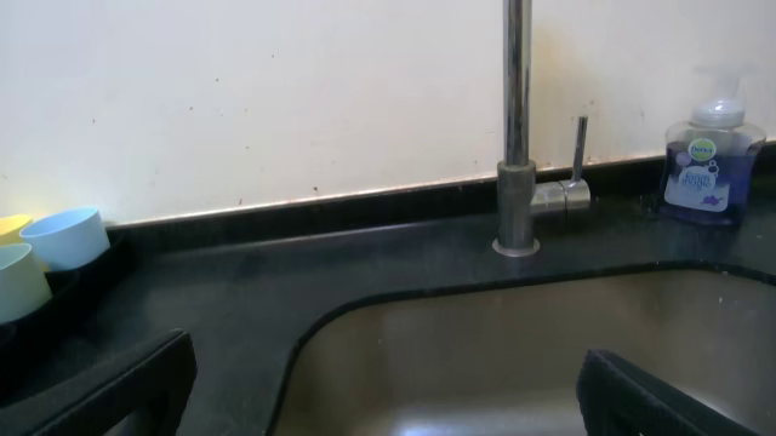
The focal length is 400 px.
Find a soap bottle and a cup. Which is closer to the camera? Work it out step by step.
Soap bottle: pixel (715, 143), depth: about 39.6 cm
Cup: pixel (66, 236), depth: about 45.1 cm
Comparison: 39.6 < 45.1
Answer: soap bottle
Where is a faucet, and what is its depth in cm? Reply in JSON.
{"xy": [529, 199], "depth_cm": 39.4}
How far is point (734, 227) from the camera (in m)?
0.415
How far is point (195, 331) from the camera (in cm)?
39.1
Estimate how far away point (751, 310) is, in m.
0.355
